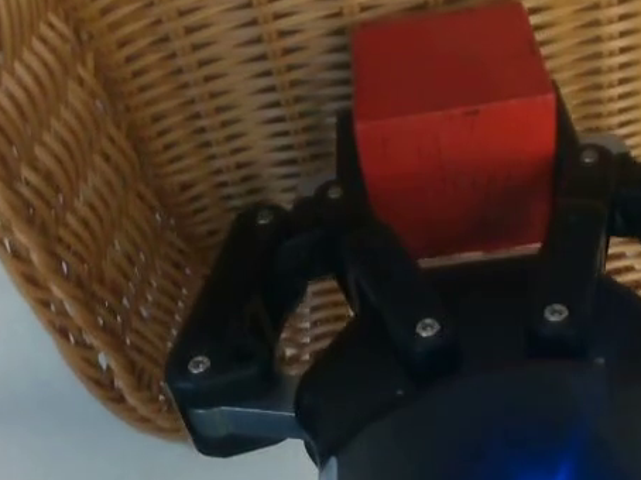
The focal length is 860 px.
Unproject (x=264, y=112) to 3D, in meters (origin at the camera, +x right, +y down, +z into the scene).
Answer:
(-0.018, -0.041, 0.274)

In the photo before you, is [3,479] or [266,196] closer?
[266,196]

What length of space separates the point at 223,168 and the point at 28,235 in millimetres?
72

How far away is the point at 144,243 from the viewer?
287mm

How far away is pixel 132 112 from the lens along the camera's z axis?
0.273m

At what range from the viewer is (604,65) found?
0.878ft

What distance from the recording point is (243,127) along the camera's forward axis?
278 mm

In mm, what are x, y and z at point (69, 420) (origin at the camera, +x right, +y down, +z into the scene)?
(-111, 80, 385)

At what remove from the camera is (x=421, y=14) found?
0.760ft

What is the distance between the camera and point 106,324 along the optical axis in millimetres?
268

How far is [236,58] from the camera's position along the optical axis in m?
0.263

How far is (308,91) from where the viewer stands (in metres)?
0.270

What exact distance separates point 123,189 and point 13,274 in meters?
0.048

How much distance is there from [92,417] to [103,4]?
7.92 inches

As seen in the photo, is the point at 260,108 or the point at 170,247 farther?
the point at 170,247

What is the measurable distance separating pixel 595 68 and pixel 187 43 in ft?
0.414

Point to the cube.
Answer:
(452, 81)

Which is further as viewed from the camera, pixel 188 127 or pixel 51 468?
pixel 51 468
